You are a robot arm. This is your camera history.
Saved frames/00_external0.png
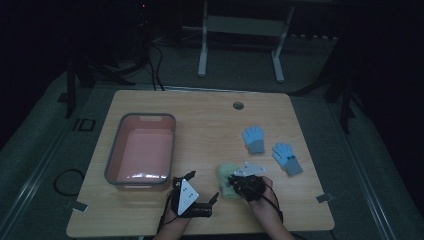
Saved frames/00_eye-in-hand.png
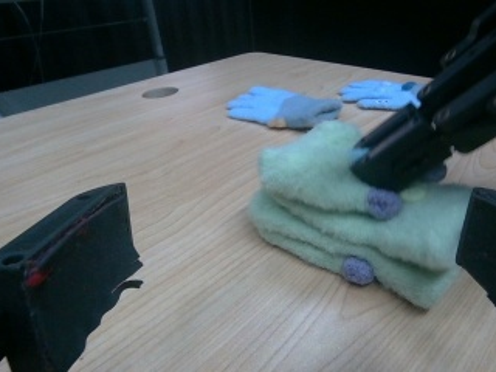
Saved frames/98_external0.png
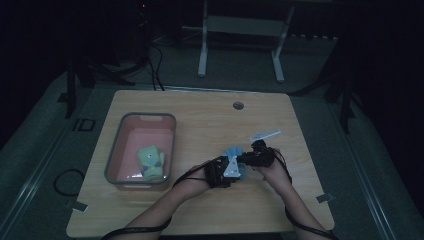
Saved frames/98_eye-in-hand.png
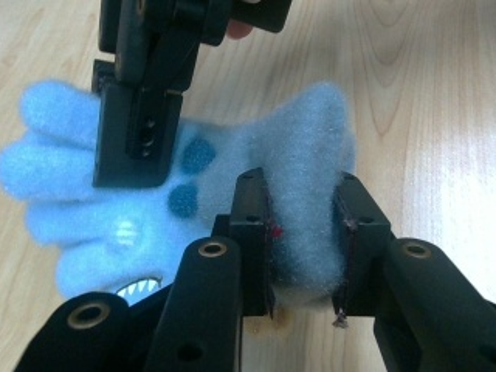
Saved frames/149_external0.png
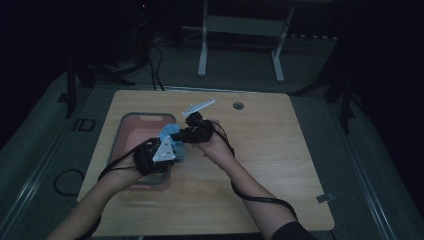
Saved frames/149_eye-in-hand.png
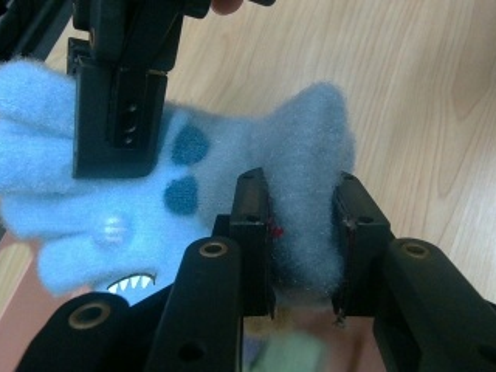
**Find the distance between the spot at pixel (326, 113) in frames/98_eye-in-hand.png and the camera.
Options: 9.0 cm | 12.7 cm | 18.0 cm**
9.0 cm

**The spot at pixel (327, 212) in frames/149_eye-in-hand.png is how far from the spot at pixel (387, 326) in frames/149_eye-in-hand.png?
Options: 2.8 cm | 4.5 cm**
2.8 cm

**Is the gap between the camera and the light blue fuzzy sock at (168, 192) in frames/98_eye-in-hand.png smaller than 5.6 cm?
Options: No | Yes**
No

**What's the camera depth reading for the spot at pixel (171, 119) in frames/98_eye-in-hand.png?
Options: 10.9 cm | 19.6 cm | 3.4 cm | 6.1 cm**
10.9 cm

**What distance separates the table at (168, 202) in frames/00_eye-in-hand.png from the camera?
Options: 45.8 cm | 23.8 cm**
23.8 cm

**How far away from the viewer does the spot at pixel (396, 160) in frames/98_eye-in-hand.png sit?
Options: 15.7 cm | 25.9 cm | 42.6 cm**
15.7 cm

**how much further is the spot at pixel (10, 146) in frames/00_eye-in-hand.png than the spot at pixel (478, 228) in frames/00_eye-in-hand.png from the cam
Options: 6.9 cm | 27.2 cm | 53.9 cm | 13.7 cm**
27.2 cm

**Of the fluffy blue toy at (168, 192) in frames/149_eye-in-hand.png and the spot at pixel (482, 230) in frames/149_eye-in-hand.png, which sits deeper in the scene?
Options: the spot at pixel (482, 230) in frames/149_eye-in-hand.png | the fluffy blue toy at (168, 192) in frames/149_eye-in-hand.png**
the spot at pixel (482, 230) in frames/149_eye-in-hand.png

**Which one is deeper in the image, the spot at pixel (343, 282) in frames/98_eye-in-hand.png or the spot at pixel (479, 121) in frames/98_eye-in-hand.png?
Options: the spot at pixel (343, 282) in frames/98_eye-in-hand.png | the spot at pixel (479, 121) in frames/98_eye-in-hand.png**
the spot at pixel (479, 121) in frames/98_eye-in-hand.png

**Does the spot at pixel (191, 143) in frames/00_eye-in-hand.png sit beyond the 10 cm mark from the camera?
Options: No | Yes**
Yes

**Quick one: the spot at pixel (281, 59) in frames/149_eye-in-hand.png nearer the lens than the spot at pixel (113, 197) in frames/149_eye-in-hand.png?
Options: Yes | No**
No

